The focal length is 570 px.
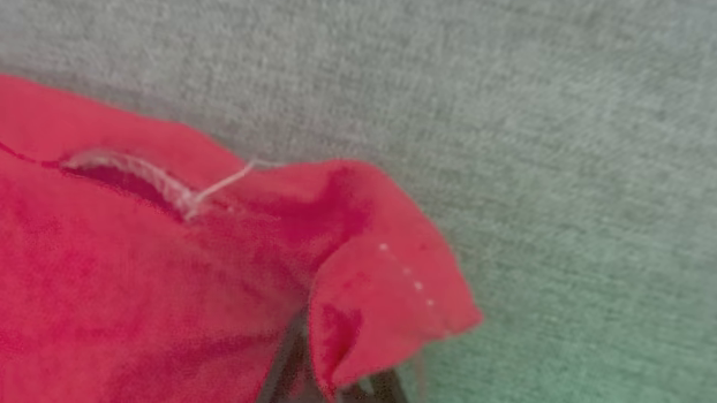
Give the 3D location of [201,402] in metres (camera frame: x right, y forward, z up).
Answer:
(-0.025, 0.087, -0.032)

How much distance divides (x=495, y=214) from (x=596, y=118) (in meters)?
0.023

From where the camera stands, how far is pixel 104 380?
8.7 cm

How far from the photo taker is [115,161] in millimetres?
87

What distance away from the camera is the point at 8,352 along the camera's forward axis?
0.088 m

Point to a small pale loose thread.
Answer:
(221, 183)

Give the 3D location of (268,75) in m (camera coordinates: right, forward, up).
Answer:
(-0.015, 0.094, 0.021)

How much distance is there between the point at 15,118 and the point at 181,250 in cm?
3.5

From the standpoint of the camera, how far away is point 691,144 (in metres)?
0.095

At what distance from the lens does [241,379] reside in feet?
0.286

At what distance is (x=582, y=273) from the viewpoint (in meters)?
0.093

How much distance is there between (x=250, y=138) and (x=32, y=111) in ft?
0.115

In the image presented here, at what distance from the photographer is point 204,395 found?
0.286 ft

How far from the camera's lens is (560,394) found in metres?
0.093

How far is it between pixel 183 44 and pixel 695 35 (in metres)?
0.084
